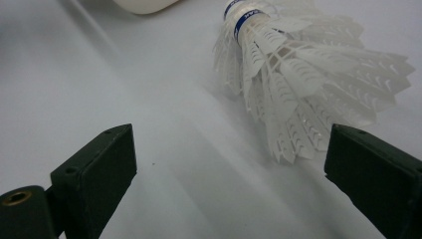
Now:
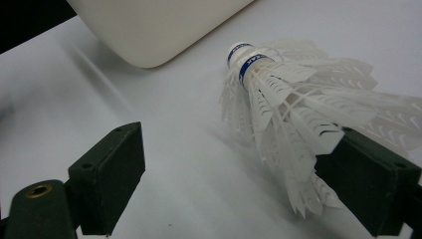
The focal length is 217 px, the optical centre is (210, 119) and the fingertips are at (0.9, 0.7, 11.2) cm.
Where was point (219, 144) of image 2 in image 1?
[208, 97]
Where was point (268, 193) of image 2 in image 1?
[248, 142]
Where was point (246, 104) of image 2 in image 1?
[237, 59]
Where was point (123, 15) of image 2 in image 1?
out of view
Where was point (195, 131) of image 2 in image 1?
[185, 82]
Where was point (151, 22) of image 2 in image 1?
out of view
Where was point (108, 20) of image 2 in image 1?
out of view
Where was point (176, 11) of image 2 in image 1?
out of view
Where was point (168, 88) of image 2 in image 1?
[161, 37]
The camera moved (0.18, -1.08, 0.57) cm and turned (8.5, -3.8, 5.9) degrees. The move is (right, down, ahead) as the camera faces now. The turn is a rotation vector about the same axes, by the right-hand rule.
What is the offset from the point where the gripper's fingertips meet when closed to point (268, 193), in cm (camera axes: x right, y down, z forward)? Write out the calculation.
In image 1: (248, 142)
Lens distortion: small
Corrected for the turn = (248, 142) rotated by (-8.5, 3.8, -5.9) degrees = (268, 171)
Parallax in y = 171 − 193 = -22 px
Pixels from centre = 171 − 119 = 52 px
Depth = (focal length × move down − pixels from centre × move ahead) ÷ parallax = (217 × (-1.08) − 52 × 0.57) ÷ (-22) = (-234.36 − 29.64) ÷ (-22) = -264 ÷ (-22) = 12.0 cm
Right of the camera = (x − centre x) × depth ÷ focal length = (268 − 210) × 12.0 ÷ 217 = 3.2 cm
Down from the camera = (y − centre y) × depth ÷ focal length = (193 − 119) × 12.0 ÷ 217 = 4.1 cm
Offset = (right, down, depth) − fingertips = (3.2, 4.1, 12.0) − (0.9, 0.7, 11.2) = (2.3, 3.4, 0.8) cm
Is that point where the fingertips would close? no
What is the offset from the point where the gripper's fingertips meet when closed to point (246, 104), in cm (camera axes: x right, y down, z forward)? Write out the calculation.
In image 1: (237, 59)
Lens distortion: small
Corrected for the turn = (237, 59) rotated by (-8.5, 3.8, -5.9) degrees = (246, 89)
Parallax in y = 89 − 104 = -15 px
Pixels from centre = 89 − 119 = -30 px
Depth = (focal length × move down − pixels from centre × move ahead) ÷ parallax = (217 × (-1.08) − (-30) × 0.57) ÷ (-15) = (-234.36 − (-17.1)) ÷ (-15) = -217.26 ÷ (-15) = 14.5 cm
Right of the camera = (x − centre x) × depth ÷ focal length = (246 − 210) × 14.5 ÷ 217 = 2.4 cm
Down from the camera = (y − centre y) × depth ÷ focal length = (104 − 119) × 14.5 ÷ 217 = -1.0 cm
Offset = (right, down, depth) − fingertips = (2.4, -1.0, 14.5) − (0.9, 0.7, 11.2) = (1.5, -1.7, 3.3) cm
Is that point where the fingertips would close? no
